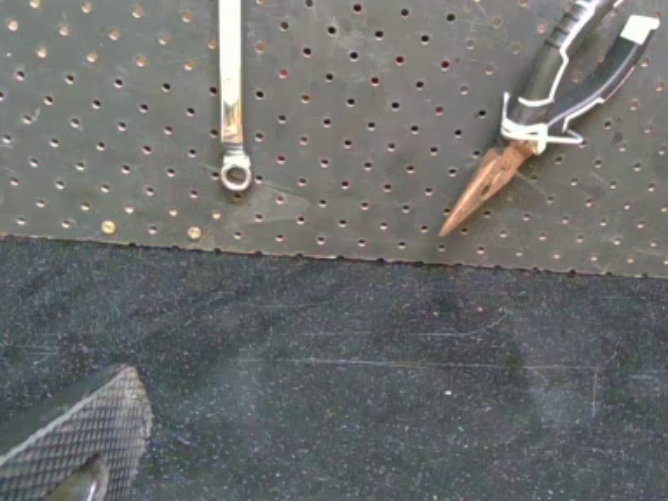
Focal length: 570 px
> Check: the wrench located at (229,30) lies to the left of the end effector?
yes
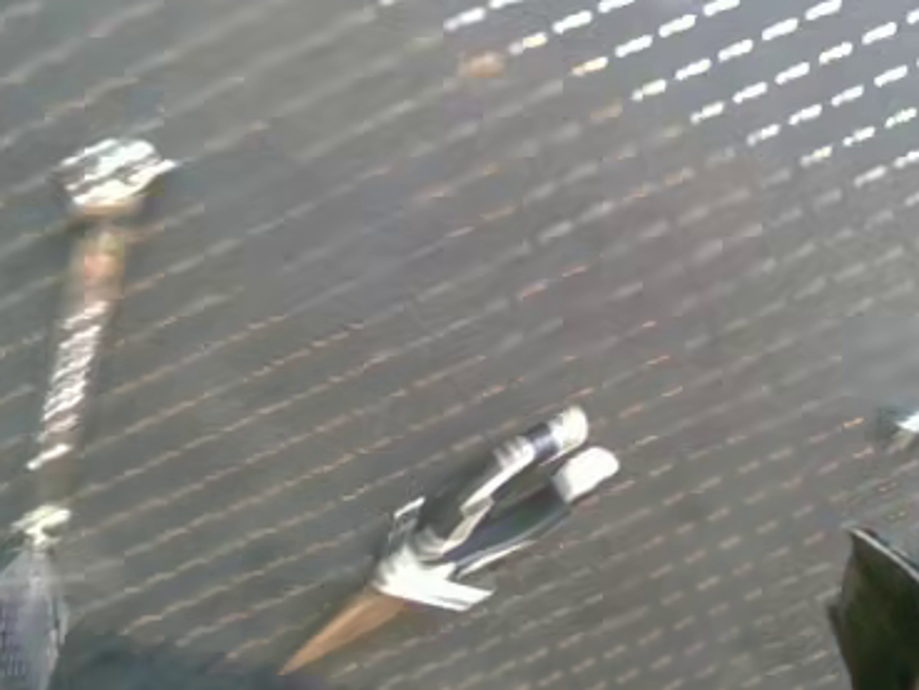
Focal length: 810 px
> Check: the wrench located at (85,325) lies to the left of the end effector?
yes
